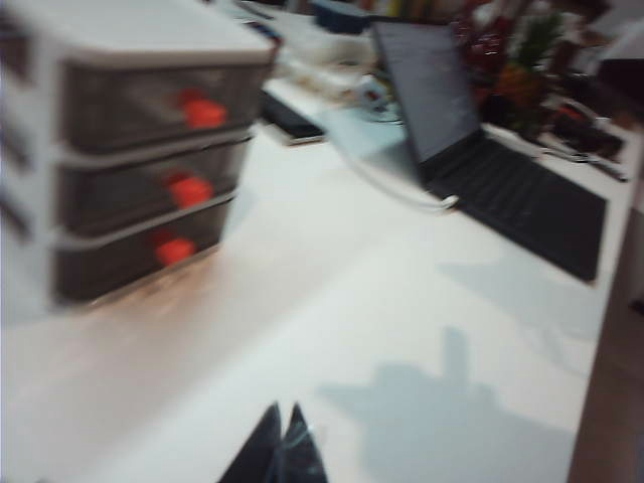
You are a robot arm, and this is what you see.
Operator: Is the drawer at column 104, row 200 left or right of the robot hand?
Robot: Left.
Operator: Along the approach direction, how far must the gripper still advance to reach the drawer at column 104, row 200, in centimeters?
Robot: 17.0 cm.
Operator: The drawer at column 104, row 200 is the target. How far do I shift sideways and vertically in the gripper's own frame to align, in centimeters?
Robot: 11.9 cm to the left, 2.5 cm down.
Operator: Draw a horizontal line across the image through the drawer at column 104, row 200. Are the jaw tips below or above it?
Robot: Below.
